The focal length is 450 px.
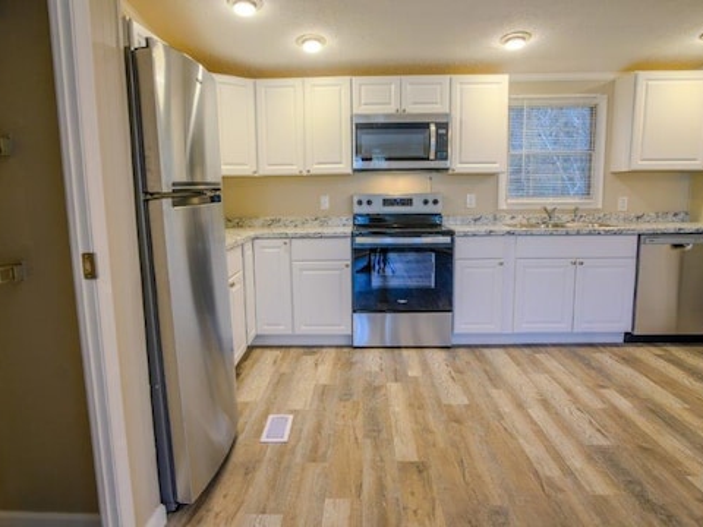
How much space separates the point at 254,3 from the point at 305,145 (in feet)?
3.73

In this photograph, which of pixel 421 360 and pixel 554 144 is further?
pixel 554 144

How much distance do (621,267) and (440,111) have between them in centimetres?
183

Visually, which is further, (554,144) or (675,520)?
(554,144)

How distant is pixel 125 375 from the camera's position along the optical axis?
1466mm

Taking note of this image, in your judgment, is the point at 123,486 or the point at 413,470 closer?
the point at 123,486

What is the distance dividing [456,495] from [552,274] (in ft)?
7.21

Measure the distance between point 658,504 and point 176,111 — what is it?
2370 millimetres

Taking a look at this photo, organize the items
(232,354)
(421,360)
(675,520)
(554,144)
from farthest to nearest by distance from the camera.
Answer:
(554,144), (421,360), (232,354), (675,520)

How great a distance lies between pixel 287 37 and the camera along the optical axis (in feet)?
10.3

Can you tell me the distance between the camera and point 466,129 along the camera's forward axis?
3601 millimetres

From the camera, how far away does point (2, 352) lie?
149 centimetres

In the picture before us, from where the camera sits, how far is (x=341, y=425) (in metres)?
2.40

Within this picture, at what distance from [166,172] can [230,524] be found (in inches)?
52.1

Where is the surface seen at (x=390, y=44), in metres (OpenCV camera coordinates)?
(0.28, -1.59, 3.28)

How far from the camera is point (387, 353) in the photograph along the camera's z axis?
3.48 m

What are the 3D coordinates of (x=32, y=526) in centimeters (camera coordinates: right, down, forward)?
(-114, 94, 158)

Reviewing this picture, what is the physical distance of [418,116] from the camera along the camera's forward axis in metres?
3.53

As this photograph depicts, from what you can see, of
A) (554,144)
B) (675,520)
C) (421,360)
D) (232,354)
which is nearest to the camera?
(675,520)

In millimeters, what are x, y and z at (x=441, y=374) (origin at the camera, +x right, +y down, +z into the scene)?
(605, 747, 3074)

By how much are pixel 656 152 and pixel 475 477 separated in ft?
10.2

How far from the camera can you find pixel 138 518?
1.52 m

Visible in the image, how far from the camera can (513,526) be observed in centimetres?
169
